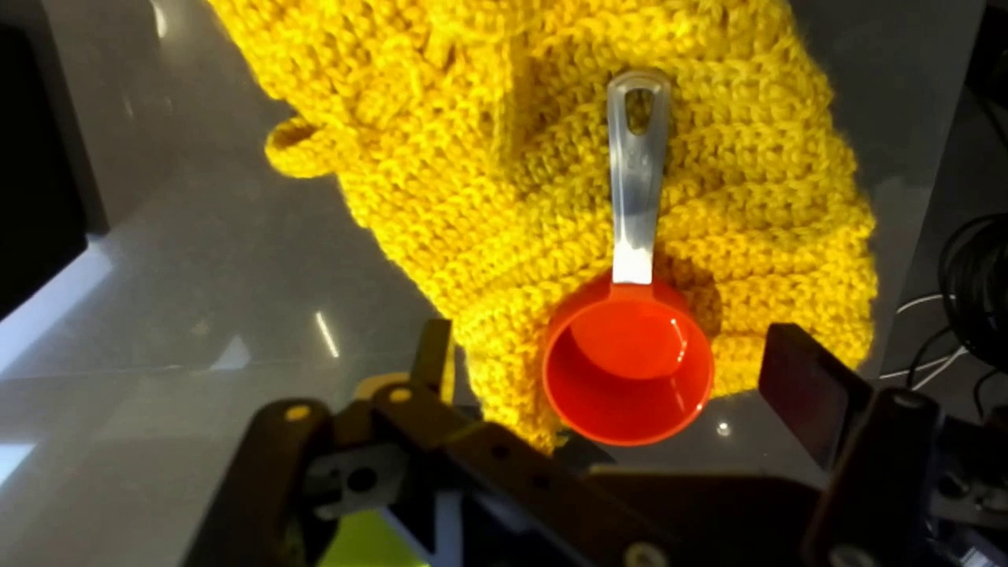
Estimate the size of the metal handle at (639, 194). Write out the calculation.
Physical span ≈ 7.0 cm
Edge pixels: (639, 70), (639, 283)
Apparent span = 283 - 70 = 213 px
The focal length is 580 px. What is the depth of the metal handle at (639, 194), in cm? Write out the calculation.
Depth = focal length * physical span / apparent span = 580 * 7.0 / 213 = 19.1 cm
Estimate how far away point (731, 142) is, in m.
0.189
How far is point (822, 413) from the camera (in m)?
0.133
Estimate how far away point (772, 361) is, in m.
0.156
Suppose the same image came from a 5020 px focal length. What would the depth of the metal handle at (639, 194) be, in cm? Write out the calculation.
Depth = focal length * physical span / apparent span = 5020 * 7.0 / 213 = 165.0 cm
